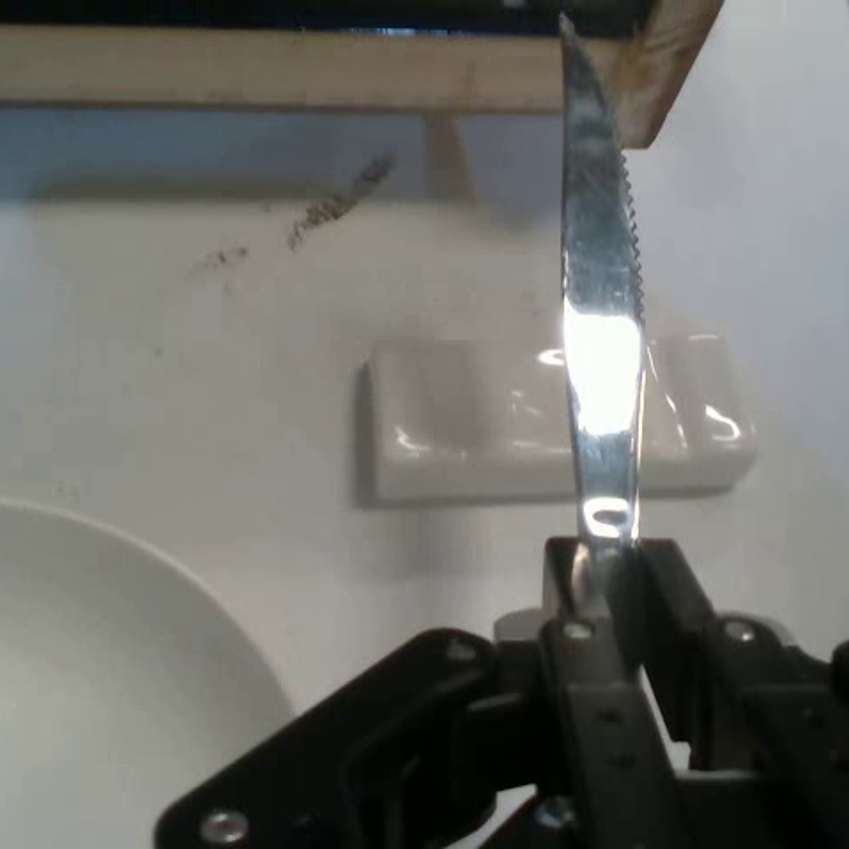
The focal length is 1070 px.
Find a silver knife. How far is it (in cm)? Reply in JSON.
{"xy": [605, 349], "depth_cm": 18.8}
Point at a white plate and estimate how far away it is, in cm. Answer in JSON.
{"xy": [55, 681], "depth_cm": 25.7}
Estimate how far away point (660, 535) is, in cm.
29.9
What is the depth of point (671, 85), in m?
0.313
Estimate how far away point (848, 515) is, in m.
0.309
